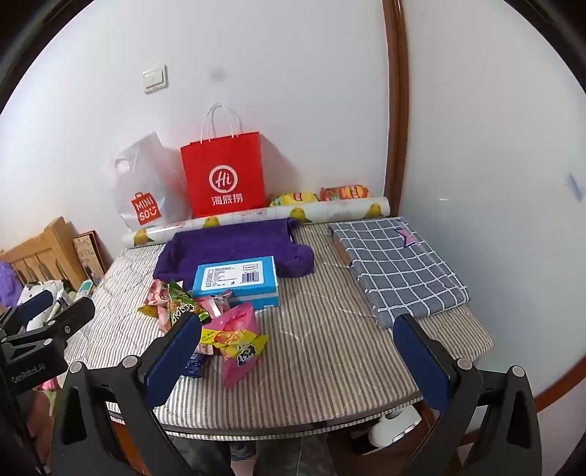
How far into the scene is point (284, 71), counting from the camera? 21 inches
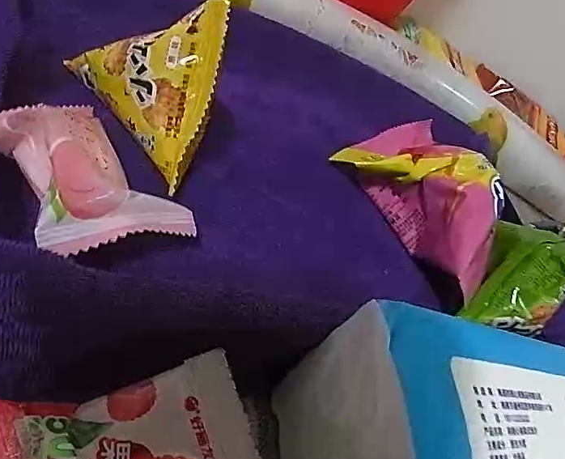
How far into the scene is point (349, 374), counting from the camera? 5 inches
